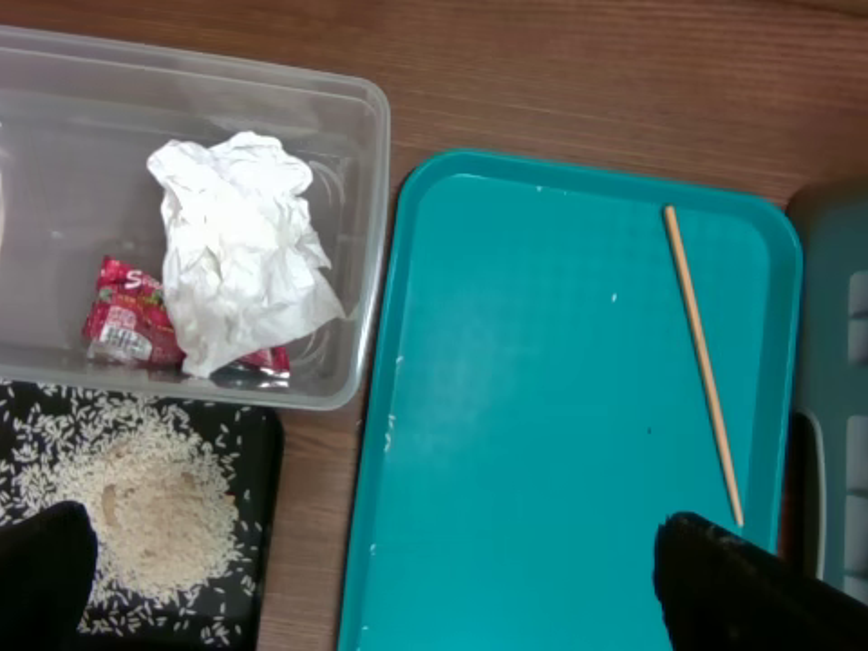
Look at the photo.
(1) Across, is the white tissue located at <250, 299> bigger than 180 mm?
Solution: No.
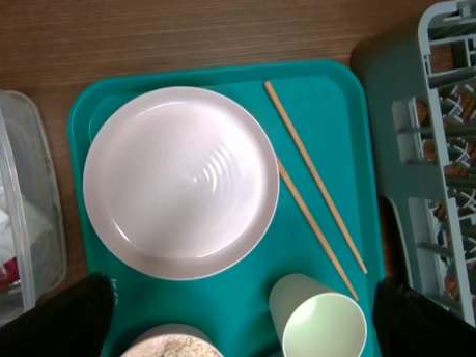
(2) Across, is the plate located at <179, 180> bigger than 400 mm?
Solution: No.
